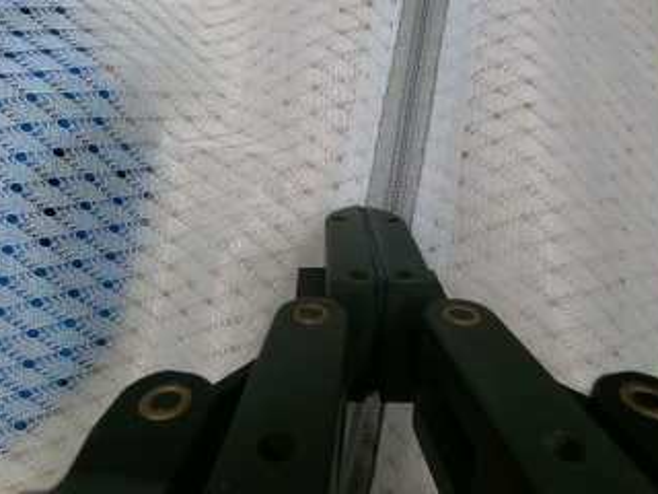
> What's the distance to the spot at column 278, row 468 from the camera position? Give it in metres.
0.048
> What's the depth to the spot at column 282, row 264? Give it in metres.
0.104
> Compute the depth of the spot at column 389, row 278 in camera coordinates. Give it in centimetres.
8.1
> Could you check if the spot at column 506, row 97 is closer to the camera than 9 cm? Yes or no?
no
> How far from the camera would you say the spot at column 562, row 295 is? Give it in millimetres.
112
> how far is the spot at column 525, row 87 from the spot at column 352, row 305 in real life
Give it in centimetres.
8.2
